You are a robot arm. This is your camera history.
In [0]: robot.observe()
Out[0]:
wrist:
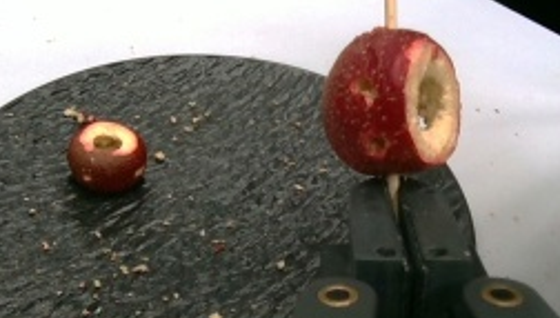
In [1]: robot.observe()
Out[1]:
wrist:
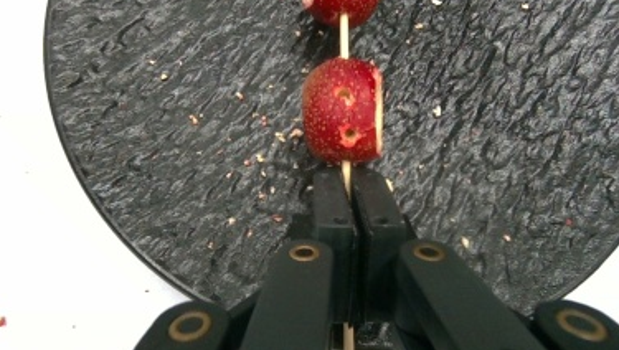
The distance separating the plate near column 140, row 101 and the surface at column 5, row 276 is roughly 3 inches.
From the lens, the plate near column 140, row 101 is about 4 inches away.
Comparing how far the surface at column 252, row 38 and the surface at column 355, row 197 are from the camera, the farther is the surface at column 252, row 38.
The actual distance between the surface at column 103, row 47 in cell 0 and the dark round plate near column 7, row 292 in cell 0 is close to 8 inches.
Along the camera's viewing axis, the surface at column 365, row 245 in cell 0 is 3 inches out.
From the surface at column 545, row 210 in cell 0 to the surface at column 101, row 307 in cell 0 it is 9 inches.
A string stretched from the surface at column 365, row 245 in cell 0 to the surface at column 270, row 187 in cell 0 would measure 6 inches.
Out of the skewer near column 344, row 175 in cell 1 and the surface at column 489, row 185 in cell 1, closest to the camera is the skewer near column 344, row 175 in cell 1.
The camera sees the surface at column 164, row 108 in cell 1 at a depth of 5 inches.
